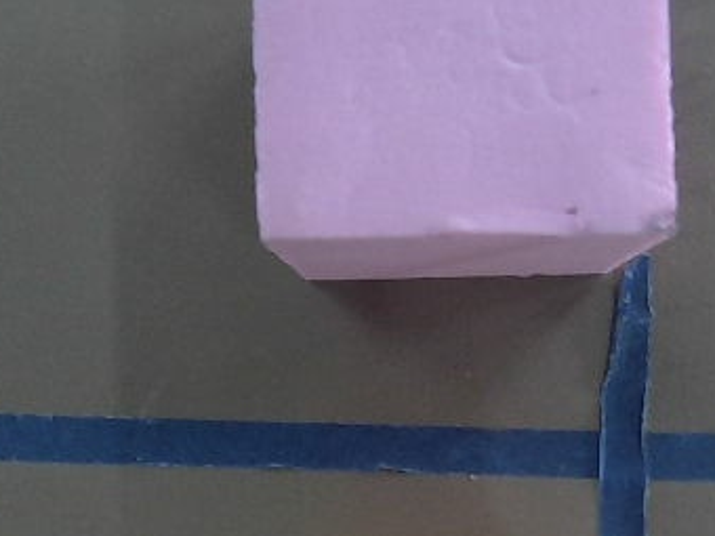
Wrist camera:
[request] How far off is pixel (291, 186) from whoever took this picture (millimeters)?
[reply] 149 mm.
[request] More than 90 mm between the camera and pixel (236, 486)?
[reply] Yes.
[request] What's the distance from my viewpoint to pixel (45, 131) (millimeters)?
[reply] 212 mm.
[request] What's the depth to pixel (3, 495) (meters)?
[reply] 0.203 m.
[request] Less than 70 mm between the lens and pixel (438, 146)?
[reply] No.
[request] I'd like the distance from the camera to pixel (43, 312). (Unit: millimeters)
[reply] 207 mm.
